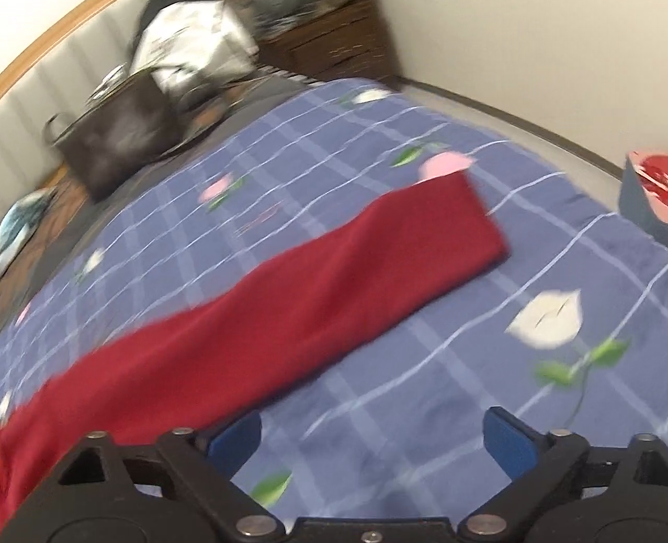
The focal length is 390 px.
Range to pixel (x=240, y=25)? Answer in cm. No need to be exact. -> 97
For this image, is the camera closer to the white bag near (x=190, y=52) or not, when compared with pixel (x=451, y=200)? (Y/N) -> N
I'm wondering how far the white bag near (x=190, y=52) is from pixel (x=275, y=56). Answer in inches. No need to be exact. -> 25
